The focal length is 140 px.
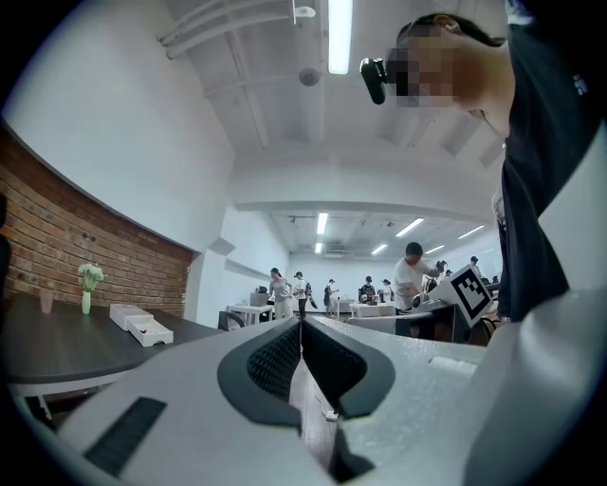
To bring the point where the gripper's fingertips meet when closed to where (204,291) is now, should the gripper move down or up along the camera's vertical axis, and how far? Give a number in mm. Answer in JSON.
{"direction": "down", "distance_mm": 505}

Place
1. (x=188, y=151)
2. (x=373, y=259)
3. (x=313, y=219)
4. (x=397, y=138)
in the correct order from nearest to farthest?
1. (x=188, y=151)
2. (x=397, y=138)
3. (x=313, y=219)
4. (x=373, y=259)

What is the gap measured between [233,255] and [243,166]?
4.717ft

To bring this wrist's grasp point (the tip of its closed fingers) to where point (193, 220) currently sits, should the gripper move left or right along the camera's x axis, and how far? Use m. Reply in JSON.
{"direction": "left", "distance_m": 1.193}

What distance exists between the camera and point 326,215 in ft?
11.017

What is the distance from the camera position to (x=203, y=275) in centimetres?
143.0

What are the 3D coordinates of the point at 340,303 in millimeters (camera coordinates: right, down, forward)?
(1450, 2322, 5236)

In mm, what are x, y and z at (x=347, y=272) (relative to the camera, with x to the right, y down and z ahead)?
(1779, 1164, 5470)

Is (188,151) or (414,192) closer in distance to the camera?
(188,151)

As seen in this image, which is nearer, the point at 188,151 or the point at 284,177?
the point at 188,151

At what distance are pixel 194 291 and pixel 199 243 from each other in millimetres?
553

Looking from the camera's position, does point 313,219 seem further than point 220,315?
Yes

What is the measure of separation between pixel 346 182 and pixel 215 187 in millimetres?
1744

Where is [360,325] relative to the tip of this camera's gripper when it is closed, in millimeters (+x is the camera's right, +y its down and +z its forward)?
(60, 41, 37)

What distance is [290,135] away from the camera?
203.0 cm

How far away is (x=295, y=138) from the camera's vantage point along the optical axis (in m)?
2.080

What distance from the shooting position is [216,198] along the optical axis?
5.598 ft

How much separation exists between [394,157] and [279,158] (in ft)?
6.014

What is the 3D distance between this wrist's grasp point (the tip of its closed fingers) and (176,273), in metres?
1.778

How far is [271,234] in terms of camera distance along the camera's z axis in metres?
4.160

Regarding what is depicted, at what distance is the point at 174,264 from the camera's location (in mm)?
1203

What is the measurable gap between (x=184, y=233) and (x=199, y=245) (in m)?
0.252

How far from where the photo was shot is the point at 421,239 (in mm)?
4827

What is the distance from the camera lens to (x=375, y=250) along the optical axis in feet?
17.532

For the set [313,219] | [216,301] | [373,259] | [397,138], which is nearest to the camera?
[216,301]

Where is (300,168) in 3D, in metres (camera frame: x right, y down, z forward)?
(-0.035, -1.066, 1.896)

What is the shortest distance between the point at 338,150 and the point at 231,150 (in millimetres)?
1687
